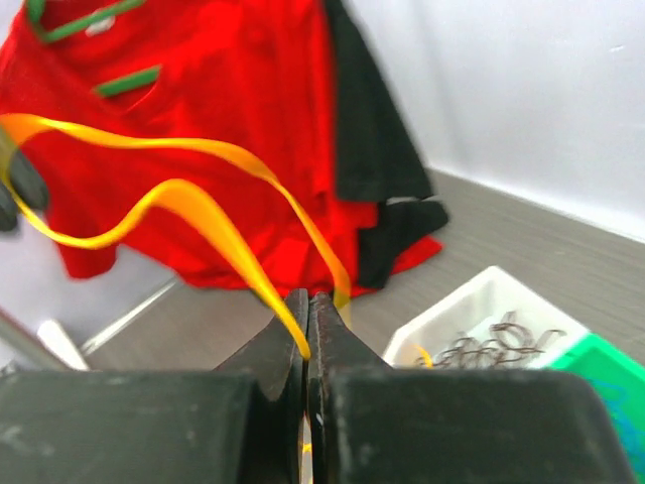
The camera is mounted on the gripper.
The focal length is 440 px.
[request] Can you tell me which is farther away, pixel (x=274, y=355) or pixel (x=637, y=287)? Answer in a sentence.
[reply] I think pixel (x=637, y=287).
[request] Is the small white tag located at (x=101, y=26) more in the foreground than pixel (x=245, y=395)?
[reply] nope
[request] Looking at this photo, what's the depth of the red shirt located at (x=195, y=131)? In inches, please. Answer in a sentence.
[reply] It's roughly 18.8 inches from the lens.
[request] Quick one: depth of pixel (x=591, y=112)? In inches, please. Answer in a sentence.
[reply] It's roughly 21.7 inches from the lens.
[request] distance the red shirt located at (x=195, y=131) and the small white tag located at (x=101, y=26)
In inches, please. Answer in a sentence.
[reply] The distance is about 5.1 inches.
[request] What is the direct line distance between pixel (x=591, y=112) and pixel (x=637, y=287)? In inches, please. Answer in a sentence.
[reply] My estimate is 8.8 inches.
